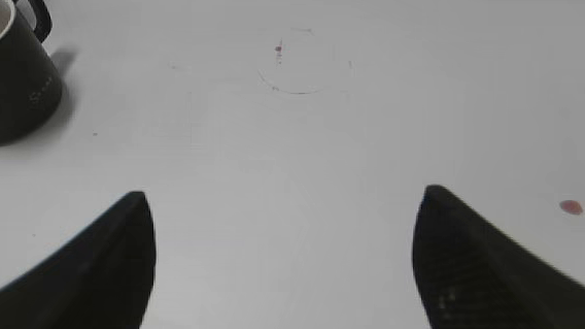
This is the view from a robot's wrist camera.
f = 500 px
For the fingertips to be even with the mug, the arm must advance 24.9 centimetres.
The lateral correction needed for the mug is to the left.
